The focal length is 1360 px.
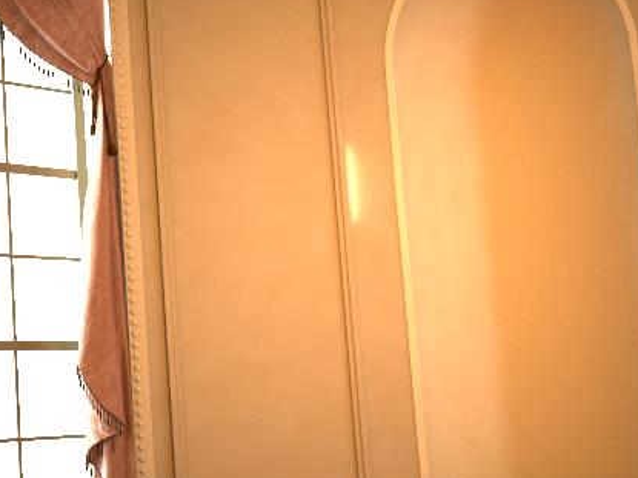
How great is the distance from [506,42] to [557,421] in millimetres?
1553

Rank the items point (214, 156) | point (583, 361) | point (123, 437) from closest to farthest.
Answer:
point (123, 437) < point (214, 156) < point (583, 361)

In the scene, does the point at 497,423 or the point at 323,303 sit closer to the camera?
the point at 323,303

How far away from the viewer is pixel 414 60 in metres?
5.42

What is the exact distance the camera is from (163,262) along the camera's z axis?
478 centimetres

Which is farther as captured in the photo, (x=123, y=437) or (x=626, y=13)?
(x=626, y=13)

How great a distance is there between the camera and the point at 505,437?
5.35 metres

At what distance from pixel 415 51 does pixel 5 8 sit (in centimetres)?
162

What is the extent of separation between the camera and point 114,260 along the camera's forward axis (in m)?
4.70

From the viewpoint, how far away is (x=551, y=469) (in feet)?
17.5

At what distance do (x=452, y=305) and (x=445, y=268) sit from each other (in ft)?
0.49

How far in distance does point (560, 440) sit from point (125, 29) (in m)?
2.30

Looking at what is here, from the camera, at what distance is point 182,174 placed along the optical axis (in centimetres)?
488

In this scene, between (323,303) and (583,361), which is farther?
(583,361)

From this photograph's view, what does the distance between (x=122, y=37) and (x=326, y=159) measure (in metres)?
0.86

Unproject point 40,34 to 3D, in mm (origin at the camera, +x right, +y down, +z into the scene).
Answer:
(-964, -709, 4754)

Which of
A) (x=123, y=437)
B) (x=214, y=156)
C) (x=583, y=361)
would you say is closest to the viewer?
(x=123, y=437)

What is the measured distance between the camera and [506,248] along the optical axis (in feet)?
18.0

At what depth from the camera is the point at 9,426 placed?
4.63m

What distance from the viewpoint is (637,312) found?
5.17 meters

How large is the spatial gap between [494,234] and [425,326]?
547mm

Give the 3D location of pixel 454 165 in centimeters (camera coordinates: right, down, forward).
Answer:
(55, -30, 548)

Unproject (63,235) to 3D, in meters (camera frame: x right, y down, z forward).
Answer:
(-0.91, -0.01, 4.91)
